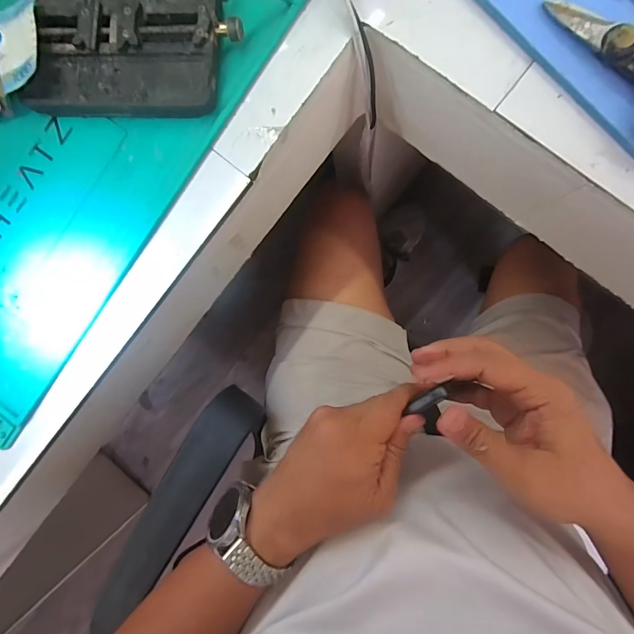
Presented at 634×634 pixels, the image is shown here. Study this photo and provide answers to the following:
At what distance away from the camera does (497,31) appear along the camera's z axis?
0.823 ft

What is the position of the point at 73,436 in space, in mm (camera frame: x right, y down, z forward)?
(-209, 102, 327)

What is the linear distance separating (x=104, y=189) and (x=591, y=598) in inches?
18.16

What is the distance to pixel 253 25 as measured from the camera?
271 millimetres

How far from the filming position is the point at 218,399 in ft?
1.34

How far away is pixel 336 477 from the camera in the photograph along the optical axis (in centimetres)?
25.2

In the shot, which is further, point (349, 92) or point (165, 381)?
point (165, 381)

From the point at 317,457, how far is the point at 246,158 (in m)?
0.22

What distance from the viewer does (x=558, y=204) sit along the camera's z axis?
0.29m

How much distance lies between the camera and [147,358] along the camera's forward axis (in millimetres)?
347

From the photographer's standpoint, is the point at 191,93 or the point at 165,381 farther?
the point at 165,381

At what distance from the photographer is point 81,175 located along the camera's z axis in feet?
0.94

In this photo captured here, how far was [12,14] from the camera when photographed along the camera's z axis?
0.27 meters

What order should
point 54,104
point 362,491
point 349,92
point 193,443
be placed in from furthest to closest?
point 193,443, point 349,92, point 54,104, point 362,491

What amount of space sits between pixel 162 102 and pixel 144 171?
0.05 metres

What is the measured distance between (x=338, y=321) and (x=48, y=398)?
0.942 feet

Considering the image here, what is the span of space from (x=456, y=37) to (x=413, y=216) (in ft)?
2.55

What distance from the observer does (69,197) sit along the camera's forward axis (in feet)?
0.95

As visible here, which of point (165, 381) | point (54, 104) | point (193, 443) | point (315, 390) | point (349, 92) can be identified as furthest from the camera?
point (165, 381)

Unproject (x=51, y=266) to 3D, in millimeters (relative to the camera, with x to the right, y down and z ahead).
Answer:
(-205, -39, 289)

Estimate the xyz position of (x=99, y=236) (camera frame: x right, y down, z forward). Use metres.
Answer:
(-0.166, -0.061, 0.285)

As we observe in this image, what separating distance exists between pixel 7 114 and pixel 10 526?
34.9cm
